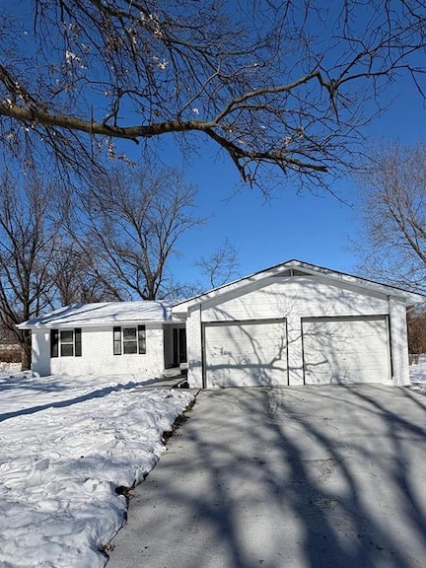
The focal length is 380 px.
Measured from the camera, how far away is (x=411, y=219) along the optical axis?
14615mm

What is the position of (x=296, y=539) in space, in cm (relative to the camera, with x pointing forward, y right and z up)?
(277, 66, -202)

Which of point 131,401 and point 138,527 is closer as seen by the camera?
point 138,527

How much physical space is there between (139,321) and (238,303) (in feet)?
19.7

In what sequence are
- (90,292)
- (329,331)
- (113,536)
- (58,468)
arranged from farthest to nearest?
(90,292) > (329,331) > (58,468) > (113,536)

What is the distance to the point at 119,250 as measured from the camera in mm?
26682

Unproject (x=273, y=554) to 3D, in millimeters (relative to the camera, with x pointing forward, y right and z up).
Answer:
(2560, 444, -1985)

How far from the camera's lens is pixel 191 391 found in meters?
10.3

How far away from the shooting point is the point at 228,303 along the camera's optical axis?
11691mm

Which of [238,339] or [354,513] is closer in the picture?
[354,513]

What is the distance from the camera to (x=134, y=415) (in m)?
6.46

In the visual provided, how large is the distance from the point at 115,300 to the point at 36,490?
24735 millimetres

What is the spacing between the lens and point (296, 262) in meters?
11.5

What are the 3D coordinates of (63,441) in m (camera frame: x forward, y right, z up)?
(5.25, -2.16, -2.29)

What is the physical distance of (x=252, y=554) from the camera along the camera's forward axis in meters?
2.56

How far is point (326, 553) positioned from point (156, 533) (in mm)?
1342

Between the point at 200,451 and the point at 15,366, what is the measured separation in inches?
1086

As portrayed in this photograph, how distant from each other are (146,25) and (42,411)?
7.42 metres

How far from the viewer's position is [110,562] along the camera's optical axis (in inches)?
97.9

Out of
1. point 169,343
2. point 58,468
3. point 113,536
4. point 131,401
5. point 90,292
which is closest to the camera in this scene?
point 113,536

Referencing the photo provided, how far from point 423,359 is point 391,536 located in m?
27.2

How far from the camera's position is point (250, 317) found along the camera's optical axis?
1148cm

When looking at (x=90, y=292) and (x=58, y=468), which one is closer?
(x=58, y=468)
